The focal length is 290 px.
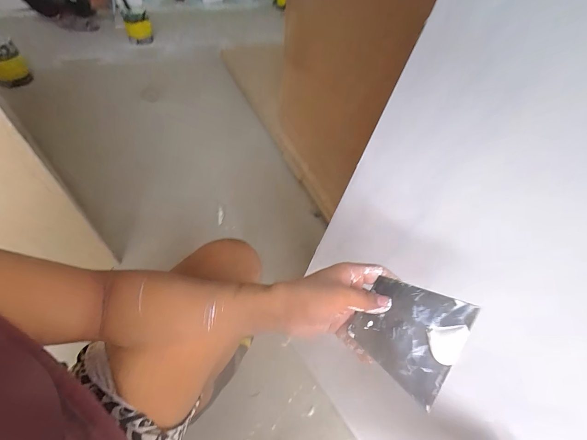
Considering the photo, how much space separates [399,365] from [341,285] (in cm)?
9.6

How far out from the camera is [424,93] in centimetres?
35.5

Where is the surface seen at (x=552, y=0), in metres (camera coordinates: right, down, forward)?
(0.230, -0.195, 0.254)

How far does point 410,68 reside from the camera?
35.9 centimetres

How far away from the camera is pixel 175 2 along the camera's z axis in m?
2.145

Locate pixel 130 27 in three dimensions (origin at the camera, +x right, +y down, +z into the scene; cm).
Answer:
(-95.7, -113.0, 168.7)

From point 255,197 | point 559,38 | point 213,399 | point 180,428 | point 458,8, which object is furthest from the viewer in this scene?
point 255,197

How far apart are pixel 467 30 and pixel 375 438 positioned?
0.763 meters

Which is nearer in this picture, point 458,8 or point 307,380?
point 458,8

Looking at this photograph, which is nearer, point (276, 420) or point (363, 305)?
point (363, 305)

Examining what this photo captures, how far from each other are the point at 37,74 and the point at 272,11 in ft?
4.942

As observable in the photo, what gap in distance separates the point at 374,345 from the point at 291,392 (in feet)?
1.798

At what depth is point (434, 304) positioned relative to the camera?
0.298 meters

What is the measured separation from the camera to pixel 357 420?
0.679 m

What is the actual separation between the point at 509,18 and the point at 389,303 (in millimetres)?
306

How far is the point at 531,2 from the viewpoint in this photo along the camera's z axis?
0.866 feet

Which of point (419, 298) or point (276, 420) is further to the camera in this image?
point (276, 420)

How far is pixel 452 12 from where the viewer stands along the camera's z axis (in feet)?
0.995

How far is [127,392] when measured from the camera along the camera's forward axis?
1.244 feet

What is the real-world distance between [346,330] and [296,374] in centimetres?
53.5

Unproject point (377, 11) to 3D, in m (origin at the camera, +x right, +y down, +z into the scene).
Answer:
(0.193, -0.480, 0.662)

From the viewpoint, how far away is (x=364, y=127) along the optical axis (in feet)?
3.149

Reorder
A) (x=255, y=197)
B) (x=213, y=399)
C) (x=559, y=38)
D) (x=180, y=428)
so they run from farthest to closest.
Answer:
(x=255, y=197) > (x=213, y=399) > (x=180, y=428) > (x=559, y=38)
